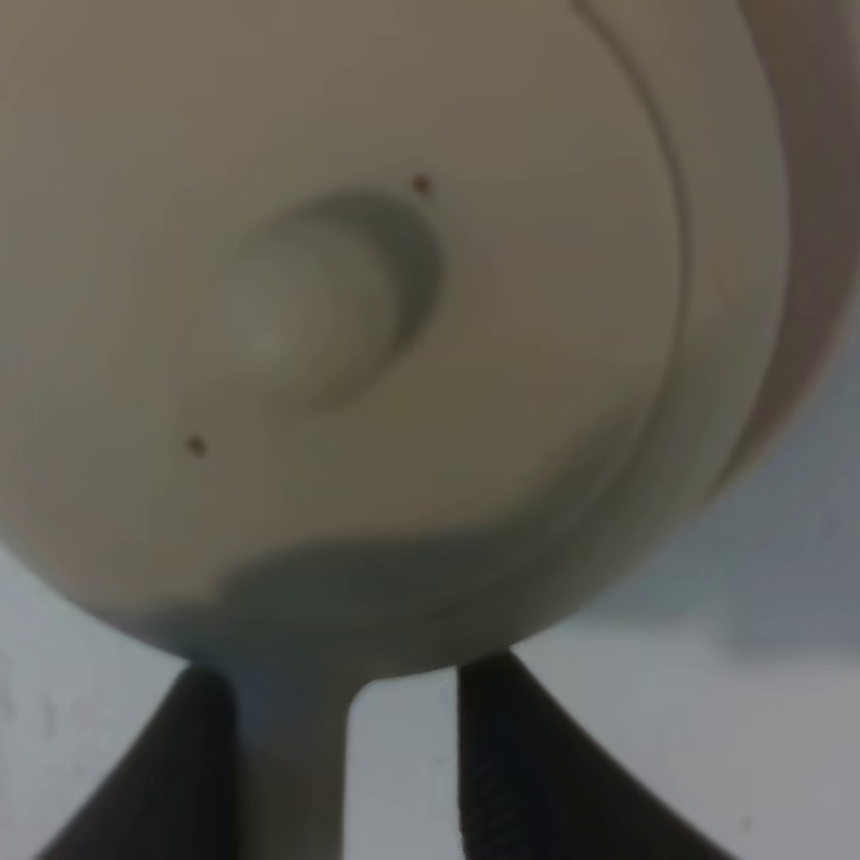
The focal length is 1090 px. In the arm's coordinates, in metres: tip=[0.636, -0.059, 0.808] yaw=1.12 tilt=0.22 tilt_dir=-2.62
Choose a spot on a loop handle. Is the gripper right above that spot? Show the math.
Loop handle: at (291, 753)
Going straight down, the gripper lands at: (320, 703)
Error right in the picture ~ -0.001 m
Error up in the picture ~ 0.002 m
Picture right, in the arm's axes = (cos(yaw), sin(yaw)) = (cos(1.12), sin(1.12)) = (0.436, 0.900)
Picture up, in the arm's axes = (-sin(yaw), cos(yaw)) = (-0.900, 0.436)
Move = error right * picture right + error up * picture up = -0.001 * (0.436, 0.900) + 0.002 * (-0.900, 0.436) = (-0.002, 0.000) m
New position = tip + move = (0.636, -0.059) + (-0.002, 0.000) = (0.634, -0.059) m
Length of the move = sqrt((-0.002)**2 + 0.000**2) = 0.002 m
Lined up (within 0.02 m)? 0.002 < 0.02, so yes
